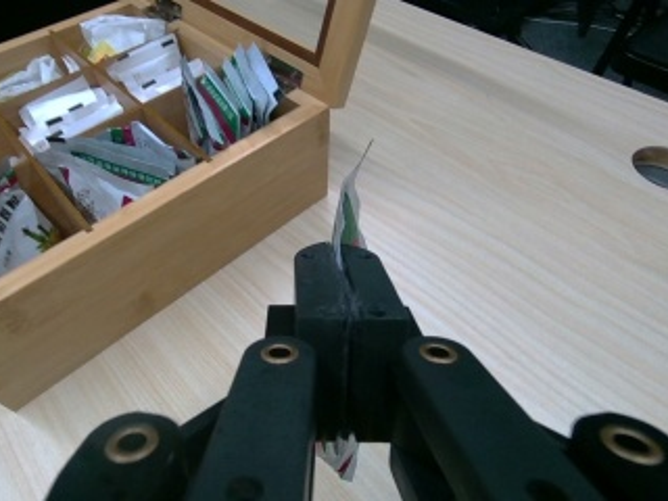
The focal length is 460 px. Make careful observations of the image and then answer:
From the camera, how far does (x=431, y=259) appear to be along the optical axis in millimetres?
294

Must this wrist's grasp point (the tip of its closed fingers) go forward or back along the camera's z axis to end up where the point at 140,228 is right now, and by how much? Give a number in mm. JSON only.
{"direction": "forward", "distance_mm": 101}

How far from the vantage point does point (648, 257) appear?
0.991ft

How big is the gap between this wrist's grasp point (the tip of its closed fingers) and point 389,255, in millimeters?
186

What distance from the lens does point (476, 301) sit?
0.28m

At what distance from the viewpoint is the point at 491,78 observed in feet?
1.41

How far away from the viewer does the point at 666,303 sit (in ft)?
0.92

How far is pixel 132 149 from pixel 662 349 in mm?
307

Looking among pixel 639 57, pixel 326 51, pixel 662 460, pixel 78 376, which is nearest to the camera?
pixel 662 460

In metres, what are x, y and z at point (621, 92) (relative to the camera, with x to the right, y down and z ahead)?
(0.250, -0.138, 0.418)

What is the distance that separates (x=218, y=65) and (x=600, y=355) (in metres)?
0.29

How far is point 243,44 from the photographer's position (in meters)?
0.30

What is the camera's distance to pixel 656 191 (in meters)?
0.34

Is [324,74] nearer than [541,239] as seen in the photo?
Yes

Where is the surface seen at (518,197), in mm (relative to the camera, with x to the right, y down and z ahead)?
(129, -38, 332)

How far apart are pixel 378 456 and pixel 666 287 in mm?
205

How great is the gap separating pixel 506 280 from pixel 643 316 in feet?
0.25

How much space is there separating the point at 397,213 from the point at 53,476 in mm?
249

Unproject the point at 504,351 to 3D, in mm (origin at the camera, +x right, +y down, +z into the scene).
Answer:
(92, 55, 256)

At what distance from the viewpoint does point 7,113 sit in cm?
27.1

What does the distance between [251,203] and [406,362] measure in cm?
21.0

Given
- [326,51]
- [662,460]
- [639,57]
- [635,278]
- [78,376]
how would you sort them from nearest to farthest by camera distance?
[662,460] → [78,376] → [326,51] → [635,278] → [639,57]

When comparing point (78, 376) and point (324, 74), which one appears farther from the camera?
point (324, 74)

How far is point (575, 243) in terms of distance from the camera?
307mm

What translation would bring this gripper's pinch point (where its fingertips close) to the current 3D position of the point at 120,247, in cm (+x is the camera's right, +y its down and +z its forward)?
(-10.2, -0.8, 9.9)

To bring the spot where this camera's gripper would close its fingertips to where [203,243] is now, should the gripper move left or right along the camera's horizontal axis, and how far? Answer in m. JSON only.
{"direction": "left", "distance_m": 0.074}
